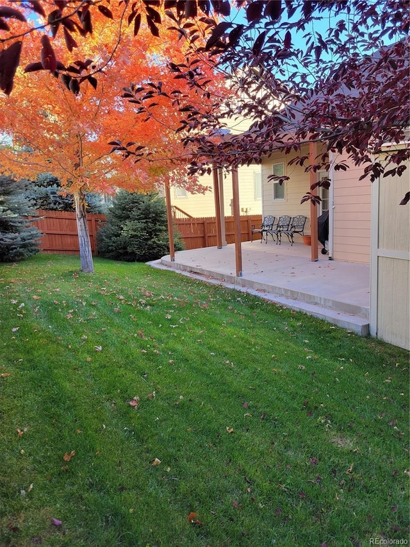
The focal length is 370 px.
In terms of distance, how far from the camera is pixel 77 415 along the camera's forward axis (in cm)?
260

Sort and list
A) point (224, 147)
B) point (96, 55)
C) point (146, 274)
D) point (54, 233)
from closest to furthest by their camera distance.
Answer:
1. point (224, 147)
2. point (96, 55)
3. point (146, 274)
4. point (54, 233)

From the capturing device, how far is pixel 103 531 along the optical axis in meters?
1.78

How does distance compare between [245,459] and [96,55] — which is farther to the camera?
[96,55]

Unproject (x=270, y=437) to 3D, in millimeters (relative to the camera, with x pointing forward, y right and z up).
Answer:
(2553, 448, -1114)

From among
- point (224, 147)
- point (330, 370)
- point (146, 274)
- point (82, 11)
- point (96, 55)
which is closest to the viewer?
point (82, 11)

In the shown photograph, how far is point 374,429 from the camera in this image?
8.73ft

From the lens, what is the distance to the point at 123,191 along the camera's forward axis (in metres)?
11.2

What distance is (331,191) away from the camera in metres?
8.12

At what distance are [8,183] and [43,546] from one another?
8806mm

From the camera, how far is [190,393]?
9.93 ft

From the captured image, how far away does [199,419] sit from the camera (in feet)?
8.85

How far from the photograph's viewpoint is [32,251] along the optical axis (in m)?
9.35

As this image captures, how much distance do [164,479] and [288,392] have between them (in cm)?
136

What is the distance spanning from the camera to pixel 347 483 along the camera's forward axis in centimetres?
216

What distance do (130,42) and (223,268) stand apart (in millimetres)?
4389

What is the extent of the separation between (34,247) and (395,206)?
27.0ft

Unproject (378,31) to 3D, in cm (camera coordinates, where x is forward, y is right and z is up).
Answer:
(279, 130, 180)

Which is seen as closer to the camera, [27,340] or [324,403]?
[324,403]

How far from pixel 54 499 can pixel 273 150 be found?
8.11 ft

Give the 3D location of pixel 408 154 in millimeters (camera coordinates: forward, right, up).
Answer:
(2076, 1128, 657)

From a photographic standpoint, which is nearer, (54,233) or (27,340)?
(27,340)

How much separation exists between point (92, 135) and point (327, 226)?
19.2 ft
